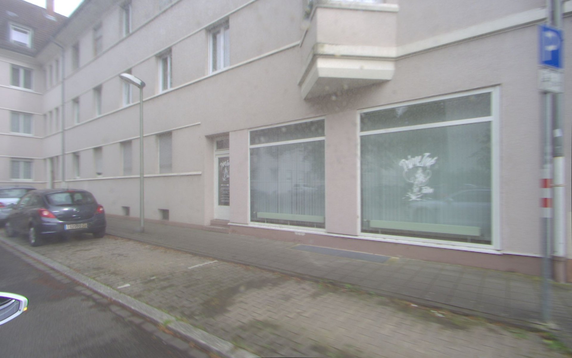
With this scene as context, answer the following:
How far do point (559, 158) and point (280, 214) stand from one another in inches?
221

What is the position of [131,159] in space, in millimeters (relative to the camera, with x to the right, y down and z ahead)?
(-6933, -1073, 13075)

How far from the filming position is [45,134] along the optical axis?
68.3 feet

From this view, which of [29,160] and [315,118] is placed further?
[29,160]

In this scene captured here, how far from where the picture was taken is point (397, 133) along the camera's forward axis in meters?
6.06

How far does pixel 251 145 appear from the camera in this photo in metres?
8.52

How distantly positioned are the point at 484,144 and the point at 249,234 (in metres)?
5.86

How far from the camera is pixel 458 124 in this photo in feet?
17.1

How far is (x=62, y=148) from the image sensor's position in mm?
18404

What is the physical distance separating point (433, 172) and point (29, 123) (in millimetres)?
25821

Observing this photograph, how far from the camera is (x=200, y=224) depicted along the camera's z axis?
965 centimetres

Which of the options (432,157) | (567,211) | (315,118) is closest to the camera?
(567,211)

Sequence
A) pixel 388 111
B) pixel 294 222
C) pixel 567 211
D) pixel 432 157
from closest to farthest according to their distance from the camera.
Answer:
pixel 567 211 → pixel 432 157 → pixel 388 111 → pixel 294 222

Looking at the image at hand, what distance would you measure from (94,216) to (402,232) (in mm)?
8245

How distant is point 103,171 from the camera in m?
14.5

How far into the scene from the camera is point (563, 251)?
424 cm

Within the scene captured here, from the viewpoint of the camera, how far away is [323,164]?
724 cm

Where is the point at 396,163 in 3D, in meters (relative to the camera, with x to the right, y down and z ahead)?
(2.34, -0.44, 6.24)

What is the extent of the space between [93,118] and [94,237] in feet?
30.4

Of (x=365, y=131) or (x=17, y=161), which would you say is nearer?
(x=365, y=131)

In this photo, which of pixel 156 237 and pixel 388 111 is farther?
pixel 156 237

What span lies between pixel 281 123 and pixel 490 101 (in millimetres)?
4499

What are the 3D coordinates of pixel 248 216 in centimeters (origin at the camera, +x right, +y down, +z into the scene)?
(-109, 88, 837)
